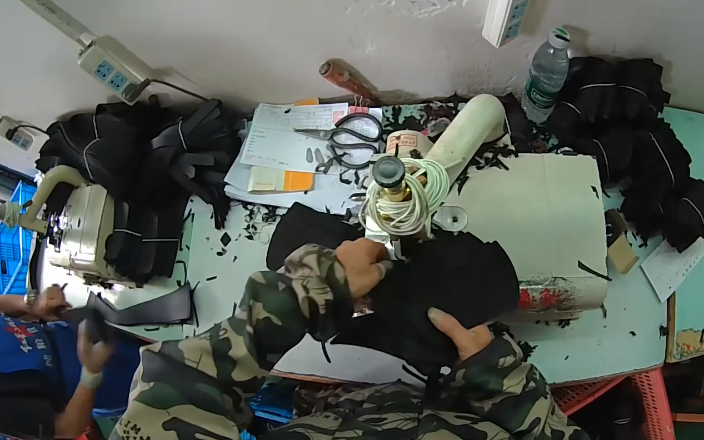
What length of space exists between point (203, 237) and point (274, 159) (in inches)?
9.44

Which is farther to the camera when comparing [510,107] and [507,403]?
[510,107]

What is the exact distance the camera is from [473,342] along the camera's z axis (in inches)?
13.57

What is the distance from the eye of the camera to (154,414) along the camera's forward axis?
22.8cm

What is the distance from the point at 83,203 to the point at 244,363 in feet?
2.533

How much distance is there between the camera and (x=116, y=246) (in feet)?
2.140

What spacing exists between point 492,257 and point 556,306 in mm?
117

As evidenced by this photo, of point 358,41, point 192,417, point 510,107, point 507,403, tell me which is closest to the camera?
point 192,417

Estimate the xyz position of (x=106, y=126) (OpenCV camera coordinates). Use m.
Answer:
(-0.592, -0.220, 0.642)

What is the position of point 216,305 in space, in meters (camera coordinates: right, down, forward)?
(-0.285, 0.178, 0.661)

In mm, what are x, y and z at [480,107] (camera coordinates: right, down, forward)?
(143, -127, 349)

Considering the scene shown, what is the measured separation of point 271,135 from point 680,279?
0.895 m

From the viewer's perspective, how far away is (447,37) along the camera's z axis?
0.477m

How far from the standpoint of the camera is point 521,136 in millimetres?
554

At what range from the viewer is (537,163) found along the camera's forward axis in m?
0.425

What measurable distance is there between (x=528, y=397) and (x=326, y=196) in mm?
484

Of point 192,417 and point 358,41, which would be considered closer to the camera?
point 192,417

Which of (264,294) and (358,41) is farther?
(358,41)

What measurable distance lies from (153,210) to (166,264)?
0.130m

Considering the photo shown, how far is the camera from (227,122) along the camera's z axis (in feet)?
2.149

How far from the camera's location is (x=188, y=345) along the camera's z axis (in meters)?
0.292

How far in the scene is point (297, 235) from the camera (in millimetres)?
595

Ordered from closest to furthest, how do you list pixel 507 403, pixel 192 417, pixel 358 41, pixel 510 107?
pixel 192 417, pixel 507 403, pixel 358 41, pixel 510 107
